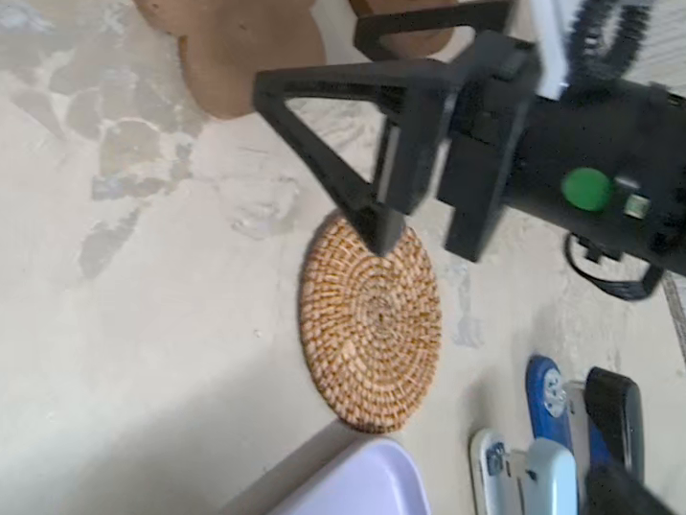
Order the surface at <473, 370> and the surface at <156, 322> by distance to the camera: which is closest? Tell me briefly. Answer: The surface at <156, 322>.
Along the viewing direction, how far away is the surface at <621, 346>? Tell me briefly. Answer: Approximately 576 mm.
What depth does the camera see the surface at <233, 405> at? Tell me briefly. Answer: Looks like 289 mm.
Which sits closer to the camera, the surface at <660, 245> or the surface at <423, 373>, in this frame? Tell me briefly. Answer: The closer one is the surface at <660, 245>.
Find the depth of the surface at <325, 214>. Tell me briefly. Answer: It's 338 mm away.
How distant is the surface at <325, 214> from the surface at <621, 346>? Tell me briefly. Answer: Approximately 345 mm.
